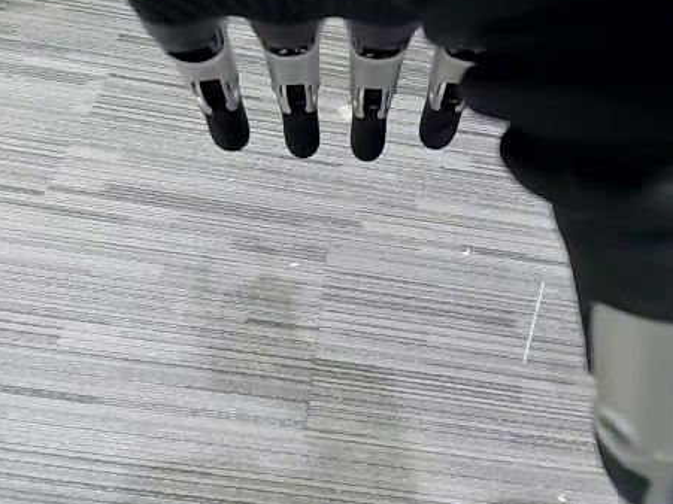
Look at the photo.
**Question:** Which would the camera see as farther away: the spot at x=475, y=363 or the spot at x=72, y=480? Answer in a sentence.
**Answer:** Between the spot at x=72, y=480 and the spot at x=475, y=363, the one that lies farther from the camera is the spot at x=475, y=363.

**Question:** What depth does the camera see the spot at x=276, y=187 at (centimeters)? Answer in a sentence.
**Answer:** The estimated depth of the spot at x=276, y=187 from the camera is 83.5 centimetres.

**Question:** Does the spot at x=87, y=287 or the spot at x=70, y=142 sit farther from the camera? Answer in a sentence.
**Answer:** When the spot at x=87, y=287 and the spot at x=70, y=142 are compared by camera distance, the farther is the spot at x=70, y=142.

